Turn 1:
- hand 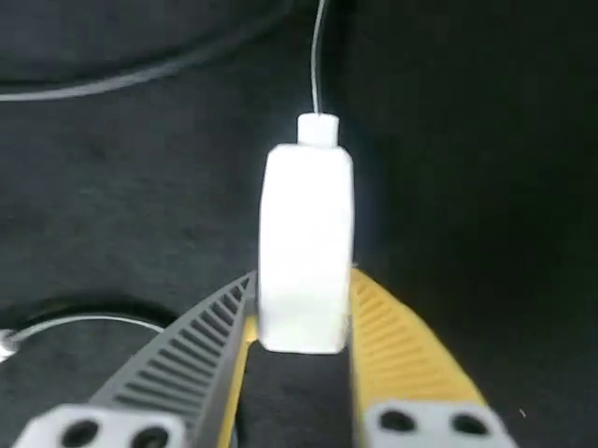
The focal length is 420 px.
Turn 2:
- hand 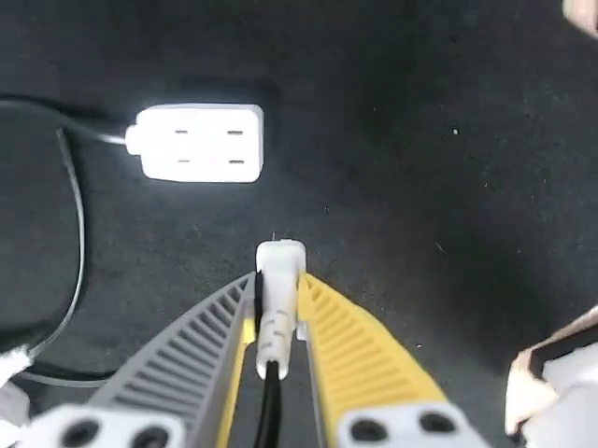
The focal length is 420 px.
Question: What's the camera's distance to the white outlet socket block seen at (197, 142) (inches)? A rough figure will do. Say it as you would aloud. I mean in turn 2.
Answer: Seven inches

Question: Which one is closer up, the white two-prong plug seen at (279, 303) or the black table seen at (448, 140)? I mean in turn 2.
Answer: The white two-prong plug

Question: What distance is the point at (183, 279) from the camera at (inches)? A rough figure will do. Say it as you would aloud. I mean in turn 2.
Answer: Nine inches

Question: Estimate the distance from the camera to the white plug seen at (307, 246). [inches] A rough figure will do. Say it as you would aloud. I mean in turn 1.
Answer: Four inches

